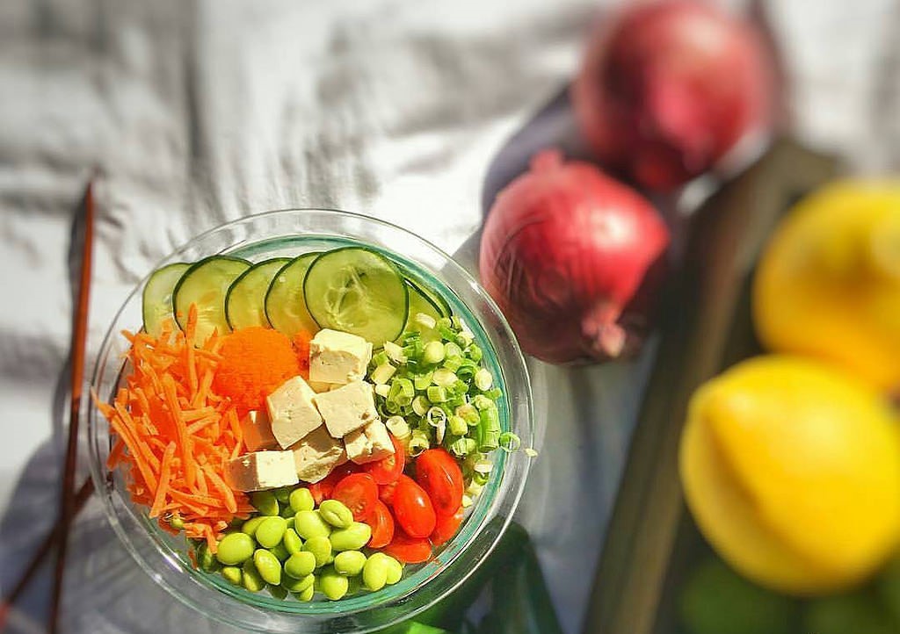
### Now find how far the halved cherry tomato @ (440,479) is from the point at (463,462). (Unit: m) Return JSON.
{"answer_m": 0.018}

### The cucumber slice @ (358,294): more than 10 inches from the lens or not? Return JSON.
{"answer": true}

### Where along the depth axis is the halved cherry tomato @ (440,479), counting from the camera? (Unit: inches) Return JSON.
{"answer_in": 19.5}

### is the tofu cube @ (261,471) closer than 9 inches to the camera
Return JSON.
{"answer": false}

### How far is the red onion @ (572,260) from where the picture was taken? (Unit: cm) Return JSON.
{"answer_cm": 50.7}

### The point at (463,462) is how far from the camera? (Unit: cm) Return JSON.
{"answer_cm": 51.0}

